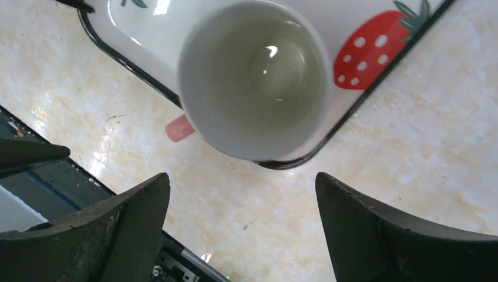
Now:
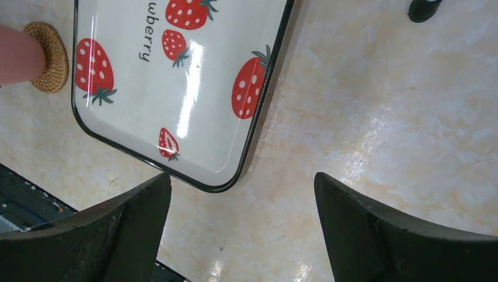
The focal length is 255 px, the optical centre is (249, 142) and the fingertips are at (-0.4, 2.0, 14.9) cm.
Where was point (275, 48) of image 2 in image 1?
[440, 9]
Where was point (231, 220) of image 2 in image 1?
[270, 200]
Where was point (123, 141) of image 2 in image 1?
[148, 67]
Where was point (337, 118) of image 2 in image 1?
[462, 121]
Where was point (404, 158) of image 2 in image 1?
out of view
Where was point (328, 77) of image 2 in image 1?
[477, 69]
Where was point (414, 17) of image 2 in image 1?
out of view
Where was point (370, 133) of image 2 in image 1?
[492, 147]
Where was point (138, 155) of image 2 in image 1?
[168, 92]
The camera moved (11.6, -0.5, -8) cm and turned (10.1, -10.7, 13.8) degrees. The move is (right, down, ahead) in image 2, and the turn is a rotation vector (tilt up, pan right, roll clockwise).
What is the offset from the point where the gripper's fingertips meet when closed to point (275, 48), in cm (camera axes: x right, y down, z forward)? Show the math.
Same point in image 1: (440, 9)
Lens distortion: small
Corrected for the turn = (440, 9) rotated by (-10.1, 10.7, -13.8) degrees = (465, -3)
Disparity in x = 465 - 275 = 190 px
Pixels from centre = 465 - 249 = 216 px
Depth = (focal length × move right - pixels from centre × move ahead) / disparity = (255 × 11.6 - 216 × (-8)) / 190 = (2958 - (-1728)) / 190 = 4686 / 190 = 24.7 cm
Right of the camera = (x - centre x) × depth / focal length = (275 - 249) × 24.7 / 255 = 2.5 cm
Down from the camera = (y - centre y) × depth / focal length = (48 - 142) × 24.7 / 255 = -9.1 cm
From the fingertips = (right, down, depth) - fingertips = (2.5, -9.1, 24.7) - (-0.4, 2.0, 14.9) = (2.9, -11.1, 9.8) cm
Is that point where the fingertips would close? no
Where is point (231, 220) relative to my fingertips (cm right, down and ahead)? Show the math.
Same point in image 1: (270, 200)
Lens distortion: small
Corrected for the turn = (270, 200) rotated by (-10.1, 10.7, -13.8) degrees = (342, 239)
Disparity in x = 342 - 231 = 111 px
Pixels from centre = 342 - 249 = 93 px
Depth = (focal length × move right - pixels from centre × move ahead) / disparity = (255 × 11.6 - 93 × (-8)) / 111 = (2958 - (-744)) / 111 = 3702 / 111 = 33.4 cm
Right of the camera = (x - centre x) × depth / focal length = (231 - 249) × 33.4 / 255 = -2.4 cm
Down from the camera = (y - centre y) × depth / focal length = (220 - 142) × 33.4 / 255 = 10.2 cm
From the fingertips = (right, down, depth) - fingertips = (-2.4, 10.2, 33.4) - (-0.4, 2.0, 14.9) = (-2.0, 8.2, 18.5) cm
Is that point where the fingertips would close? no
